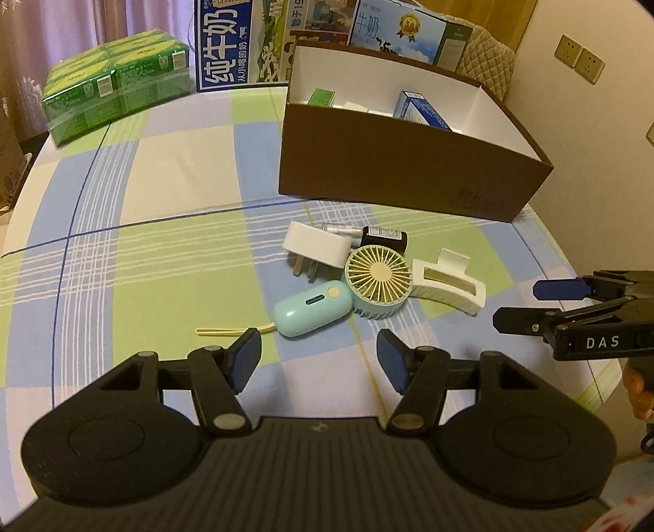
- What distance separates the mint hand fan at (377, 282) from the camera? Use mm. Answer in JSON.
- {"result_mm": 260}
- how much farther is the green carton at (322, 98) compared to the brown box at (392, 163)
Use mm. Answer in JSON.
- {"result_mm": 80}
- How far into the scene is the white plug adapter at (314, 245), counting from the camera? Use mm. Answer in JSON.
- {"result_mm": 260}
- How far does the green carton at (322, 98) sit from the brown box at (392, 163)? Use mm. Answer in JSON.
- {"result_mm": 167}
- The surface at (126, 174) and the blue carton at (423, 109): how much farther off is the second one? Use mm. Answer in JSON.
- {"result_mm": 73}
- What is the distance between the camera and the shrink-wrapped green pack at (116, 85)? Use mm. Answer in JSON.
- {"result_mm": 343}
